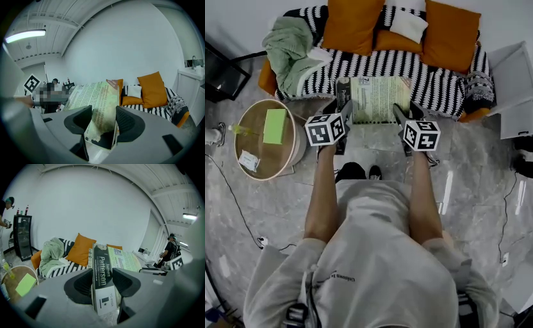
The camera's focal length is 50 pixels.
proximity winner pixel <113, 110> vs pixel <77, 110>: pixel <77, 110>
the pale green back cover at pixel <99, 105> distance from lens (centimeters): 11.9
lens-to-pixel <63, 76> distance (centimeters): 201.4
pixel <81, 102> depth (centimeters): 13.6
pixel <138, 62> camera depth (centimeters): 70.1
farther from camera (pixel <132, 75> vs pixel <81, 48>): pixel <81, 48>
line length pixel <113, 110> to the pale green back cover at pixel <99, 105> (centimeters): 3.7
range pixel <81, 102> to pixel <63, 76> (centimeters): 274.3
